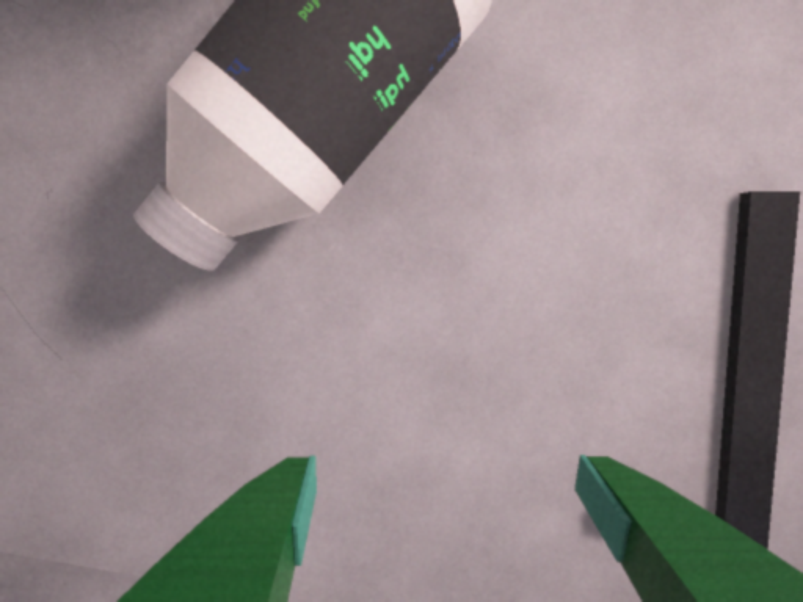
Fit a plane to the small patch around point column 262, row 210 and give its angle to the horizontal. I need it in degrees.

62°

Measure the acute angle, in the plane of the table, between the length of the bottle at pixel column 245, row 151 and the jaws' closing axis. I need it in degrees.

50°

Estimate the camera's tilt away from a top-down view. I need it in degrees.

7°

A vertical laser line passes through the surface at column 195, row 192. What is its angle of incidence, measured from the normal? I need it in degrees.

34°

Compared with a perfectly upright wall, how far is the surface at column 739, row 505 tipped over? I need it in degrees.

90°

